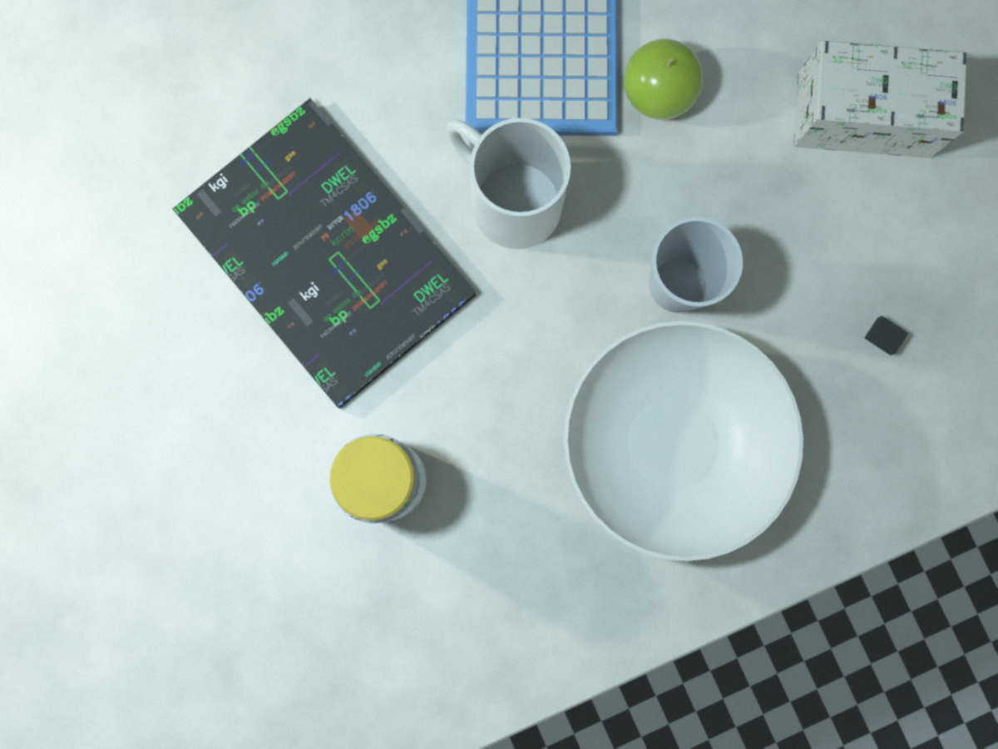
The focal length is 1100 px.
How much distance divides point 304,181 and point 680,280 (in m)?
0.329

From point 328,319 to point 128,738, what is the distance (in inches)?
14.87

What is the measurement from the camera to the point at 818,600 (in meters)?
1.838

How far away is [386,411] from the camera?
92.7 cm

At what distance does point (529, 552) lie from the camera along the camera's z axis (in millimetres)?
914

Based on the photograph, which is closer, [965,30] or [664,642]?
[664,642]

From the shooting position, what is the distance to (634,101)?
91.9 centimetres

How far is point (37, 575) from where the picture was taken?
35.87 inches

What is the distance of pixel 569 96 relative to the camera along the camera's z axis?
0.939 meters

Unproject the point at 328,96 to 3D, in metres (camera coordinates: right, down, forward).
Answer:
(-0.147, -0.241, 0.956)

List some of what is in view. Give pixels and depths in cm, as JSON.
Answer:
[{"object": "book", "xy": [324, 252], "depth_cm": 92.4}, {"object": "cup", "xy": [694, 265], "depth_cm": 93.7}]

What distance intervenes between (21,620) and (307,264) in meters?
0.375

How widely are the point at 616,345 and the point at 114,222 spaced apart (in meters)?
0.441

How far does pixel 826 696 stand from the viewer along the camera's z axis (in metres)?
1.820

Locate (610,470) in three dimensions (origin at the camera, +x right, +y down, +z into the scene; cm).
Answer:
(9.2, 7.9, 91.2)

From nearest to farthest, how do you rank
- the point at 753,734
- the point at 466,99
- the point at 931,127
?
the point at 931,127 < the point at 466,99 < the point at 753,734

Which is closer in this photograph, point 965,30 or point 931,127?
point 931,127

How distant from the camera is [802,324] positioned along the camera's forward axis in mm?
936
